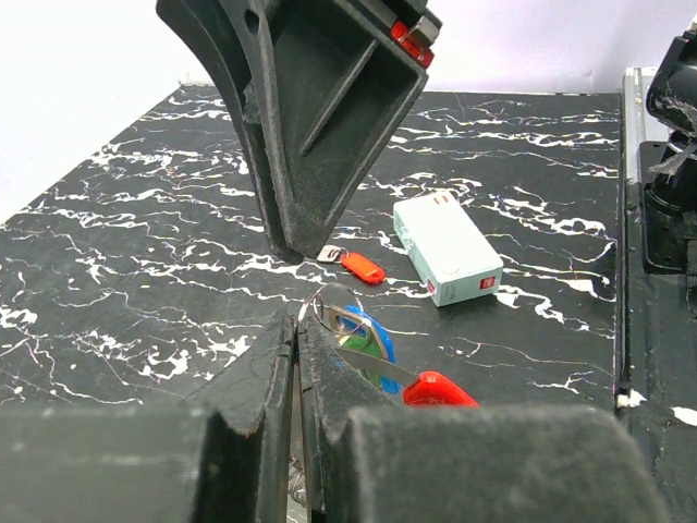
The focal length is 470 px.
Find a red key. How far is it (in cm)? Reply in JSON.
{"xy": [357, 264], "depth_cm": 44.3}
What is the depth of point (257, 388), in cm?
8.6
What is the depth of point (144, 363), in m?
0.405
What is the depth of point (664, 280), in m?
0.377
